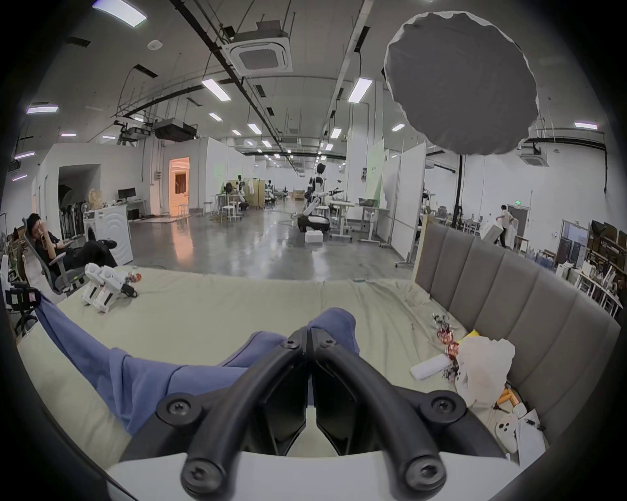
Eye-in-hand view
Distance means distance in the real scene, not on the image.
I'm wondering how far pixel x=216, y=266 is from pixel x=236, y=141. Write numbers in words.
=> Twenty-two feet
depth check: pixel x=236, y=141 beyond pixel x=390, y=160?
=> Yes
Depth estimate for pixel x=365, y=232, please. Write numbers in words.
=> Fifteen feet
